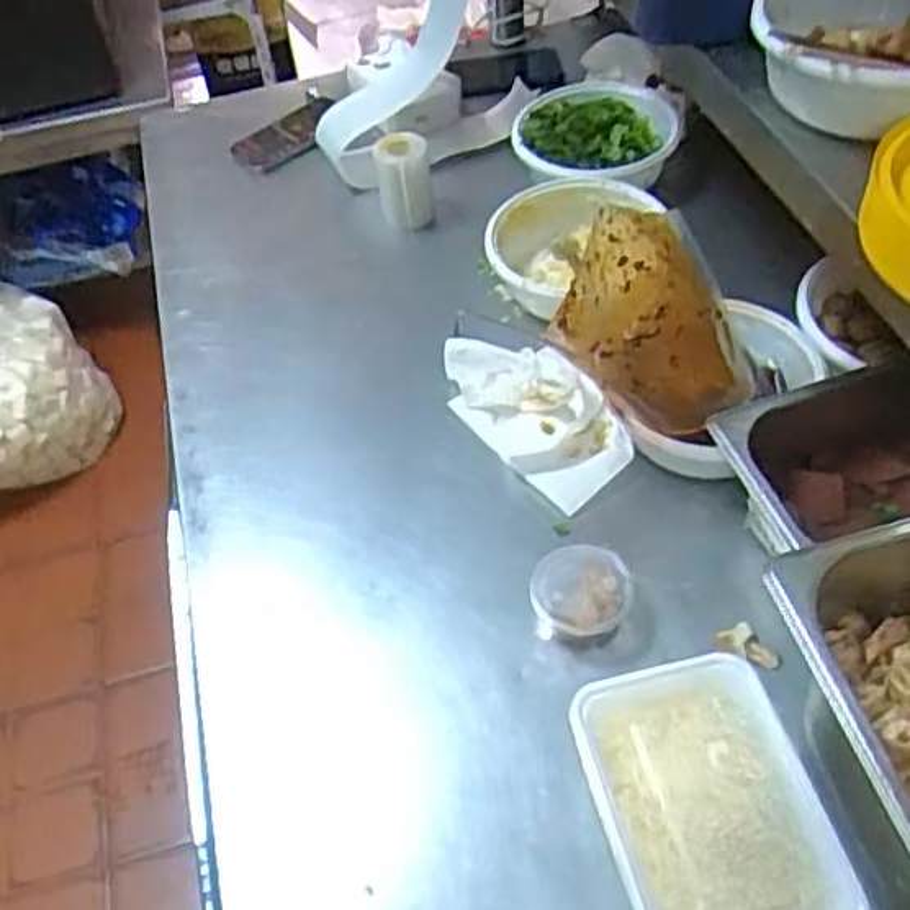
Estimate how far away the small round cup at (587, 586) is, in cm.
68.8
